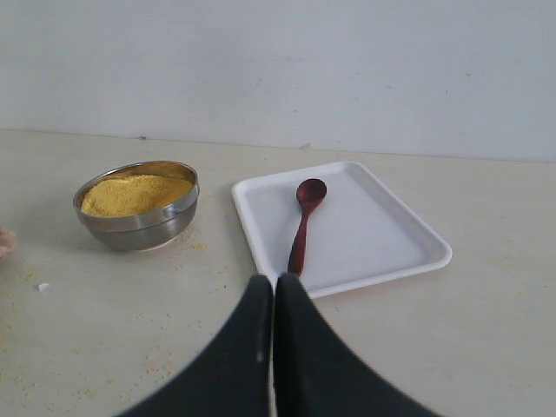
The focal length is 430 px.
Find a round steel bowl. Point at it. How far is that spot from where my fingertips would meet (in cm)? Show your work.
Where the fingertips would meet: at (274, 304), depth ≈ 12.0 cm
Round steel bowl: at (145, 230), depth ≈ 45.6 cm
Forward = object depth - fingertip depth = 45.6 - 12.0 = 33.6 cm
Right of the fingertips ≈ -13.8 cm
Down from the fingertips ≈ 1.1 cm
Distance = sqrt(forward^2 + right^2 + down^2) = sqrt(33.6^2 + (-13.8)^2 + 1.1^2) = 36.3 cm
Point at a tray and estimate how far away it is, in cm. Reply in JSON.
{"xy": [367, 239], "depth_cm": 48.2}
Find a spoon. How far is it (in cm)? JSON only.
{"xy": [311, 190], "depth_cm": 56.2}
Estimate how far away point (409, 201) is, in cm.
54.5
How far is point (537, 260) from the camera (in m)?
0.43
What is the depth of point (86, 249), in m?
0.51
